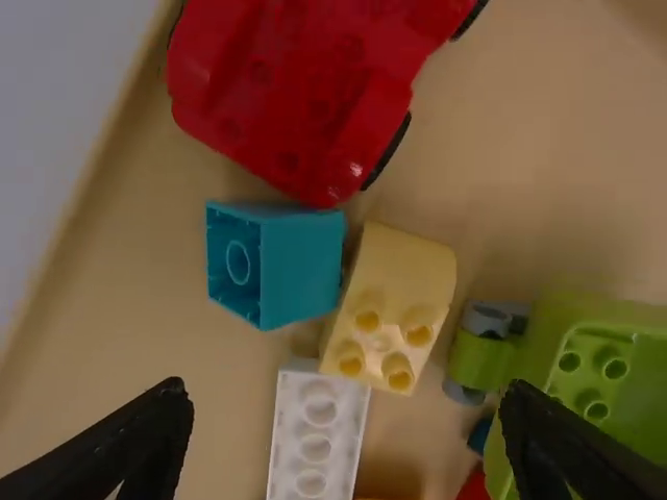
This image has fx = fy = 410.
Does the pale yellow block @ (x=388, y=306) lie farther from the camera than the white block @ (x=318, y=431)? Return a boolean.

false

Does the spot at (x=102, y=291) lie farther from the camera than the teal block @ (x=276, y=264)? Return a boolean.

true

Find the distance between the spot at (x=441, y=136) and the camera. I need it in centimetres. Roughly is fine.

~13 centimetres

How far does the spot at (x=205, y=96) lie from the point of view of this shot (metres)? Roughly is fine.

~0.10 metres

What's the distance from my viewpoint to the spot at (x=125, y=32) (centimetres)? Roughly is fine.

~12 centimetres

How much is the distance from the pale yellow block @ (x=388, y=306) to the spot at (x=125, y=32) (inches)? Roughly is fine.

~4 inches

